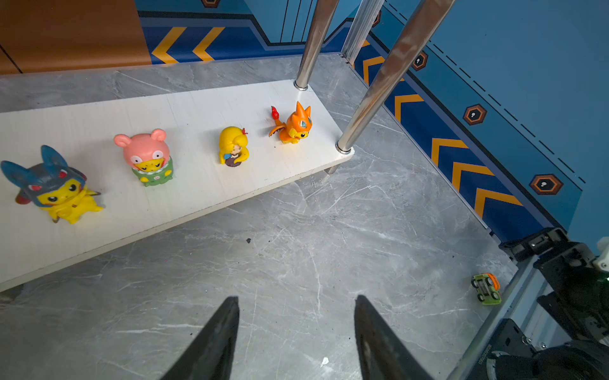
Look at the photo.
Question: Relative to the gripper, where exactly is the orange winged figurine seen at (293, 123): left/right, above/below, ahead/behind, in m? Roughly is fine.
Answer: left by 0.00 meters, up by 0.02 meters, forward by 0.26 meters

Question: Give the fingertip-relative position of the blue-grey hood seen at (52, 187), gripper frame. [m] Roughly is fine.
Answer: left by 0.21 meters, up by 0.00 meters, forward by 0.11 meters

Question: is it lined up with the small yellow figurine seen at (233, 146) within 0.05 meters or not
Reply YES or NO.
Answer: NO

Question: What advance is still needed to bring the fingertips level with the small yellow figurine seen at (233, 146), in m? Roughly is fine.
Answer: 0.20 meters

